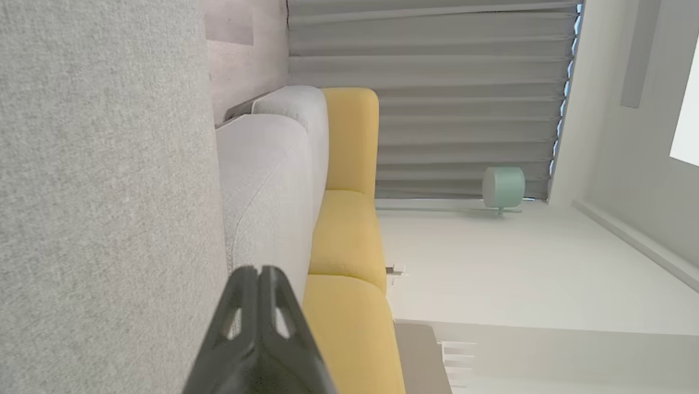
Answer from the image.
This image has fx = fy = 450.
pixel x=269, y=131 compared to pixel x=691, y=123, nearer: pixel x=269, y=131
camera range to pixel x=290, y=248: 97 cm
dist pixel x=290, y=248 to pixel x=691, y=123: 283 cm
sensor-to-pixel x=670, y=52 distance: 315 cm
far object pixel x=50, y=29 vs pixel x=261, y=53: pixel x=261, y=53
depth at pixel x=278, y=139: 119 cm
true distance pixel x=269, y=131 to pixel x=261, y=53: 136 cm
